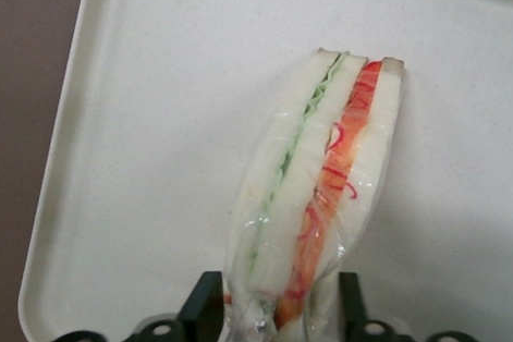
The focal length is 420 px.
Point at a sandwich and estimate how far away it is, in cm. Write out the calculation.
Position in the image: (310, 185)
Opposite edges: (240, 191), (360, 234)
Size in the image = √((360 − 240)² + (234 − 191)²) = 127 px
Physical size ≈ 4.6 cm
Distance from the camera = focal length × physical size / size in the image = 420 × 4.6 / 127 = 15.2 cm
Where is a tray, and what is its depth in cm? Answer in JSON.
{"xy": [505, 162], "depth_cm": 21.7}
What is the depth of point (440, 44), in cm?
21.7
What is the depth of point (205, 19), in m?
0.229
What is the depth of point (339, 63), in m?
0.191
